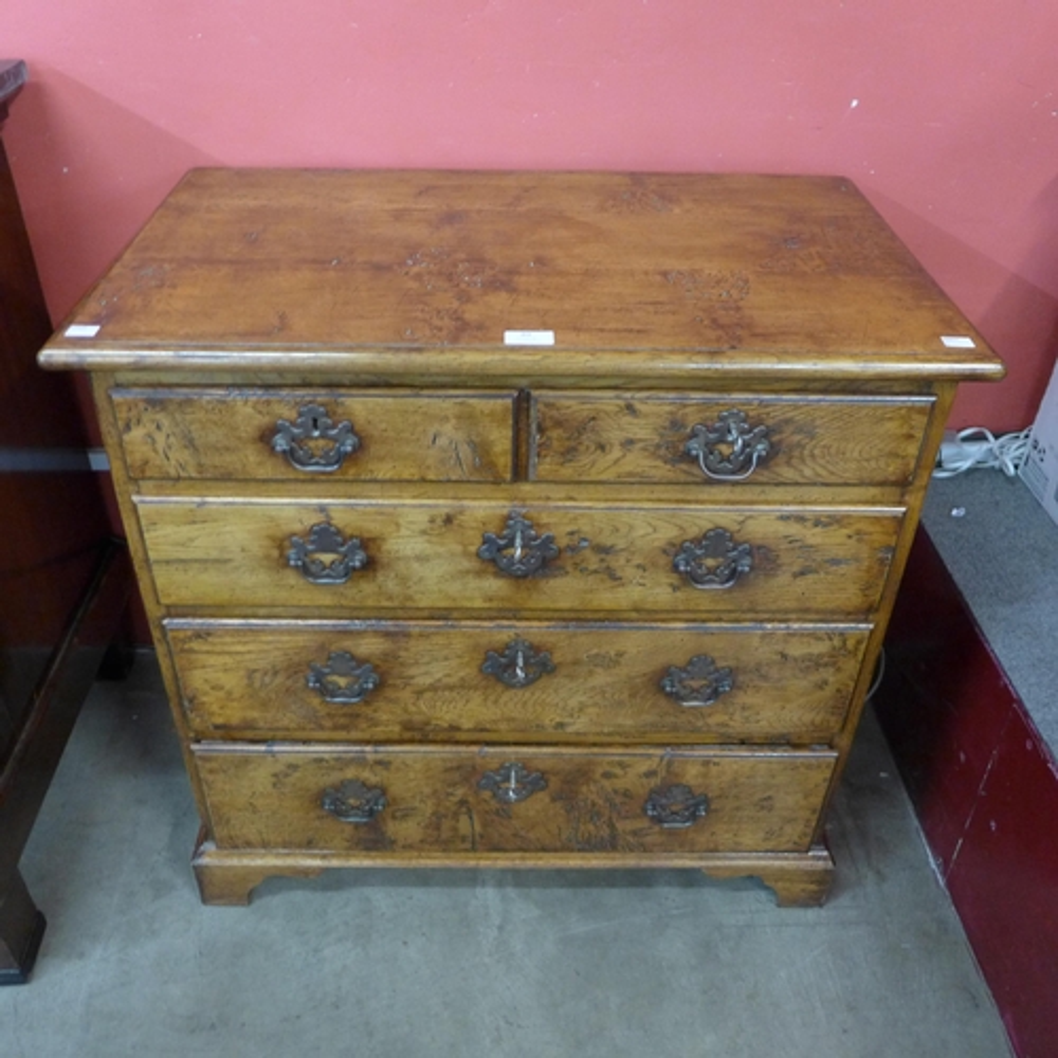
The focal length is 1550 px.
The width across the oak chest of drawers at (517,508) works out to 82 centimetres.
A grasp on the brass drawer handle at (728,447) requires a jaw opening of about 8 centimetres.
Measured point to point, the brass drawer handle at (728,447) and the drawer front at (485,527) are 26 centimetres apart.
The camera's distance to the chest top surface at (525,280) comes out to 156 centimetres.
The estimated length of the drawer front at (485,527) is 76 centimetres.
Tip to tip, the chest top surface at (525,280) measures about 89 centimetres.
